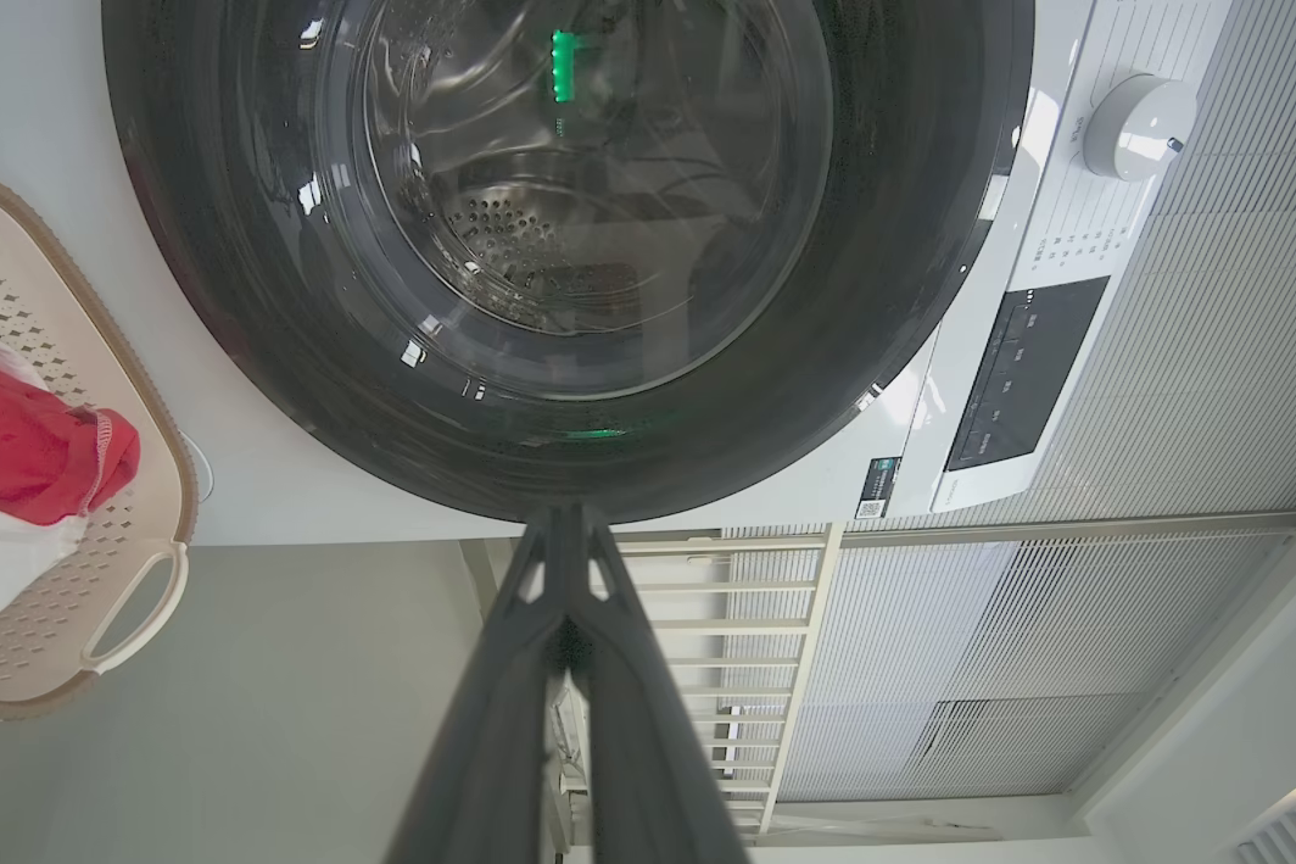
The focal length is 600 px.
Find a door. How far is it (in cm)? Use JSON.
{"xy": [882, 304], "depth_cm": 35.2}
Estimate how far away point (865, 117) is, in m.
0.308
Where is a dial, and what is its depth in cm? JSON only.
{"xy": [1137, 121], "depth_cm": 31.6}
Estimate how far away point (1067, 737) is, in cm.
208.8
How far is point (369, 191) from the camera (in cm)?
38.5
